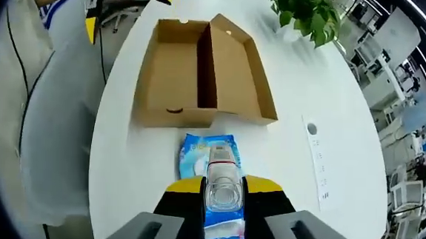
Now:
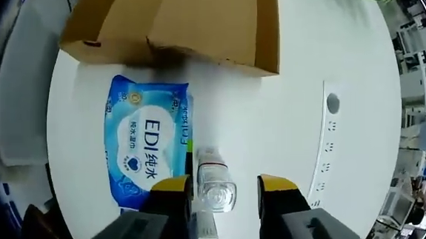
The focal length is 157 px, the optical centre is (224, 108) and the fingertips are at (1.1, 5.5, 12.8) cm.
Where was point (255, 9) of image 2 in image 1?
[252, 79]
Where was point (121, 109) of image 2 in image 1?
[193, 155]
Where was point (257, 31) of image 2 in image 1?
[257, 94]
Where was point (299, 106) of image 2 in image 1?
[292, 136]
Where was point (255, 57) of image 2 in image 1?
[260, 111]
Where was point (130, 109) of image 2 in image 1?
[200, 155]
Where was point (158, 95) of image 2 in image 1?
[218, 143]
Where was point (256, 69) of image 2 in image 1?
[264, 119]
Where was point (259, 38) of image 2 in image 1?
[259, 98]
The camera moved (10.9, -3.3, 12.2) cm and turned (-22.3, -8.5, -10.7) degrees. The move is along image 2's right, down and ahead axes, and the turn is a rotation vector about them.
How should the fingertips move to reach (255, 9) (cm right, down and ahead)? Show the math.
In image 1: (252, 79)
Lens distortion: too large to triangulate
Estimated depth ~ 22.5 cm
Right of the camera ~ 5.3 cm
Down from the camera ~ -16.8 cm
From the fingertips = (right, down, depth) - fingertips = (5.3, -16.8, 22.5) - (1.1, 5.5, 12.8) = (4.2, -22.3, 9.7) cm
Between the fingers? no
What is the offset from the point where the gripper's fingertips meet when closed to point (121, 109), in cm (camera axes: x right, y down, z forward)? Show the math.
In image 1: (193, 155)
Lens distortion: too large to triangulate
Estimated depth ~ 16.4 cm
Right of the camera ~ -12.7 cm
Down from the camera ~ 0.1 cm
From the fingertips = (right, down, depth) - fingertips = (-12.7, 0.1, 16.4) - (1.1, 5.5, 12.8) = (-13.8, -5.4, 3.6) cm
Between the fingers? no
